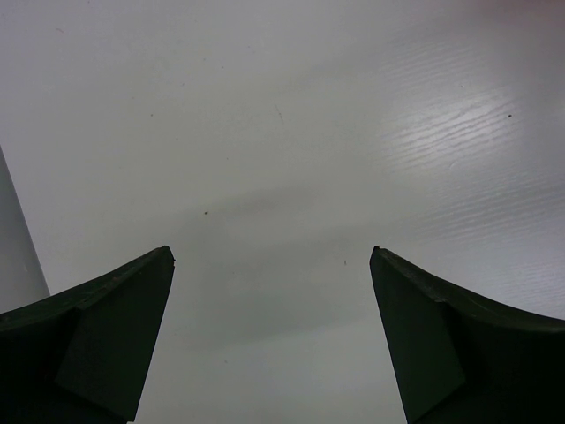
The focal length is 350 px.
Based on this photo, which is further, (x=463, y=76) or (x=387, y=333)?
(x=463, y=76)

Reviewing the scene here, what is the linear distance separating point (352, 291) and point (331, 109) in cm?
15.0

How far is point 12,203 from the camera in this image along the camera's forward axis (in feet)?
1.309

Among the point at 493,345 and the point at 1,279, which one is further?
the point at 1,279

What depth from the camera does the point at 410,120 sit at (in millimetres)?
264

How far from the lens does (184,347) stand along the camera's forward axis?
1.080 ft

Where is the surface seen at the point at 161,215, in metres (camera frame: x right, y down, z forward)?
(-0.115, 0.002, 0.319)

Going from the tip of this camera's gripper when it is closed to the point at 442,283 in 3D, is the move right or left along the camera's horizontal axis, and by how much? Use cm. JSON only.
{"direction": "right", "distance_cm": 5.2}

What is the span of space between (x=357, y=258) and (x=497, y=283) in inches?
4.23

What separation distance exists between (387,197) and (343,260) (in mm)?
62

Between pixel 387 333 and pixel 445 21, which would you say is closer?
pixel 387 333

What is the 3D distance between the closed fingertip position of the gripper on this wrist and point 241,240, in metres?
0.159

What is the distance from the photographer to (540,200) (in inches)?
9.88

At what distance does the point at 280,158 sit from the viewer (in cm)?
28.9

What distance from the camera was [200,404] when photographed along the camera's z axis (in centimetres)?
33.2

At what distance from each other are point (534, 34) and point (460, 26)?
4.9cm

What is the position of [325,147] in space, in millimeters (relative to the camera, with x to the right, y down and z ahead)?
(32, -53, 280)

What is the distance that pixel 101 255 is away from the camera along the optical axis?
0.339 meters

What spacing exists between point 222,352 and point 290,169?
0.181m

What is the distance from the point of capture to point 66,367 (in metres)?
0.078

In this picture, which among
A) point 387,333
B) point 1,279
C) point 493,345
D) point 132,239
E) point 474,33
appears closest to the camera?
point 493,345

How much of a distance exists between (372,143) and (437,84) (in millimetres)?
63

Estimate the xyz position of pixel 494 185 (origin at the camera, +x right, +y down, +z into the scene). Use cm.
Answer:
(15.6, -2.0, 25.6)

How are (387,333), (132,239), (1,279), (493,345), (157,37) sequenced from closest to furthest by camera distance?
1. (493,345)
2. (387,333)
3. (157,37)
4. (132,239)
5. (1,279)

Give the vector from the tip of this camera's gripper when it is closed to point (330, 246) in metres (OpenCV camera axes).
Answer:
(0.044, 0.010, 0.139)

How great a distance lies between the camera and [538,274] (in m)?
0.257

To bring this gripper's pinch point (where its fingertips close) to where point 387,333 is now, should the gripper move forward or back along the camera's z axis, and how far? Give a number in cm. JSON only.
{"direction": "back", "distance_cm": 2.2}
